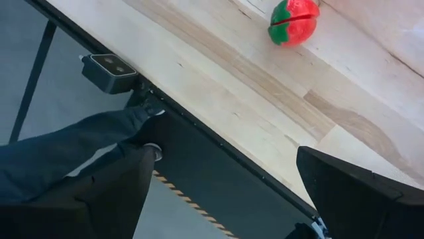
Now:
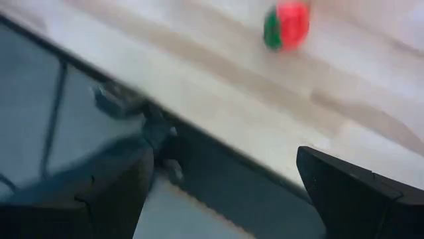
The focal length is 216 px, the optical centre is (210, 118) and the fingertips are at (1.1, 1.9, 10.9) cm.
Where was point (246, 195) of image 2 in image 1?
[224, 186]
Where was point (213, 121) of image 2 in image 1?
[204, 107]
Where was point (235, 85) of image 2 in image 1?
[233, 74]
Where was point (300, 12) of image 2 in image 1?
[310, 9]
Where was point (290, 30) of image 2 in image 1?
[297, 26]
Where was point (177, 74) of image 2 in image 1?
[175, 54]
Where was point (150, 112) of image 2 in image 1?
[139, 89]
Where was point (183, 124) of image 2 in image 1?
[172, 107]
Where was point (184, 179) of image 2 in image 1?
[161, 162]
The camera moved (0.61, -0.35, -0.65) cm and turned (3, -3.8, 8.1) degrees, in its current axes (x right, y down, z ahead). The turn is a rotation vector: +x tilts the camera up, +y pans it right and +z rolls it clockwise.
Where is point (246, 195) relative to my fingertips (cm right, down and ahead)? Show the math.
Match in image 1: (224, 186)
Lens distortion: small
Without the rotation = (224, 186) rotated by (-3, 3.8, -8.1) degrees = (249, 195)
Shift in x = 249 - 246 = 3 px, too small to triangulate
Estimated depth: about 28.8 cm
Right of the camera = (x - centre x) * depth / focal length = (246 - 210) * 28.8 / 216 = 4.8 cm
Down from the camera = (y - centre y) * depth / focal length = (195 - 118) * 28.8 / 216 = 10.3 cm
From the fingertips = (right, down, depth) - fingertips = (4.8, 10.3, 28.8) - (1.1, 1.9, 10.9) = (3.7, 8.4, 17.9) cm
Between the fingers? no
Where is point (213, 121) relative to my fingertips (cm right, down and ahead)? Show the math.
Match in image 1: (204, 107)
Lens distortion: small
Without the rotation = (204, 107) rotated by (-3, 3.8, -8.1) degrees = (218, 118)
Shift in x = 218 - 213 = 5 px, too small to triangulate
Estimated depth: about 28.0 cm
Right of the camera = (x - centre x) * depth / focal length = (213 - 210) * 28.0 / 216 = 0.4 cm
Down from the camera = (y - centre y) * depth / focal length = (121 - 118) * 28.0 / 216 = 0.4 cm
From the fingertips = (right, down, depth) - fingertips = (0.4, 0.4, 28.0) - (1.1, 1.9, 10.9) = (-0.7, -1.5, 17.1) cm
Between the fingers? no
